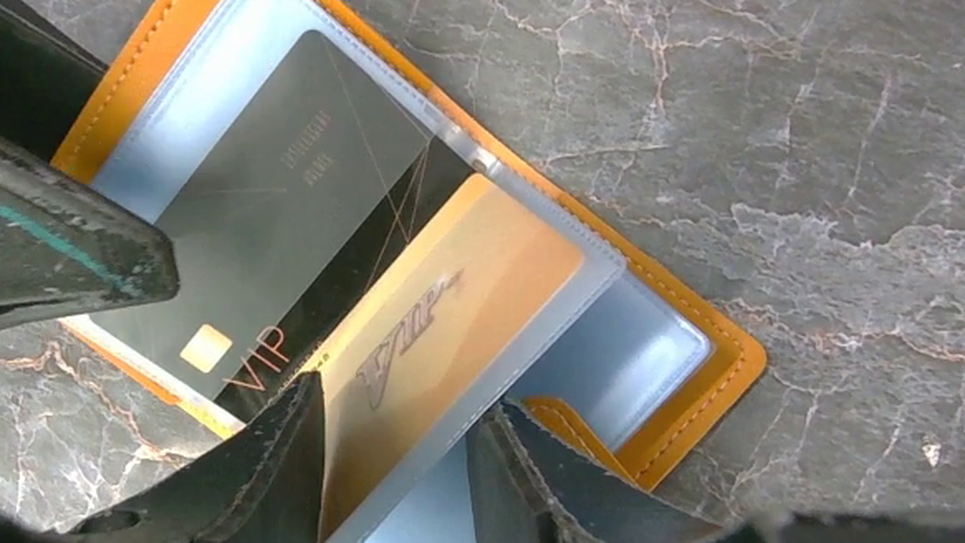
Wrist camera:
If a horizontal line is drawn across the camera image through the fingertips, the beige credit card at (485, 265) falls above it.
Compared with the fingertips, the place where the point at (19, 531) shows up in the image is lower.
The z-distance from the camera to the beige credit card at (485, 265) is 14.3 centimetres.
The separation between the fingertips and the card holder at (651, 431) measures 5.6 centimetres.
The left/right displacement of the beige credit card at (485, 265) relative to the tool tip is 1.8 centimetres to the right.
